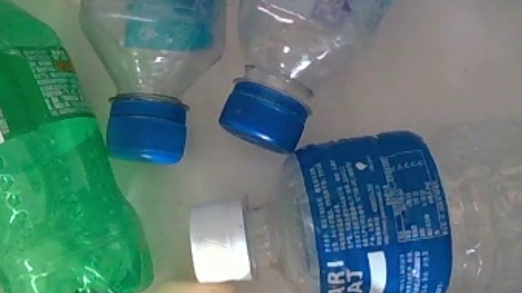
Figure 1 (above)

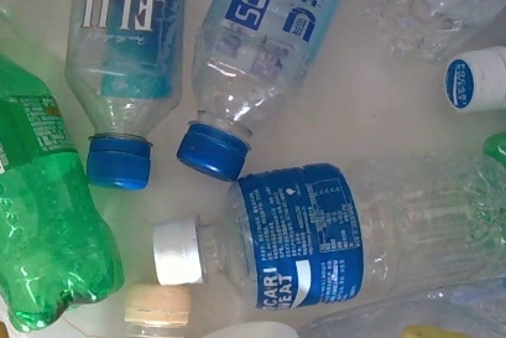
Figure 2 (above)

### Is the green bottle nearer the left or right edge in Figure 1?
Left.

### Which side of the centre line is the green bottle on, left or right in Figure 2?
Left.

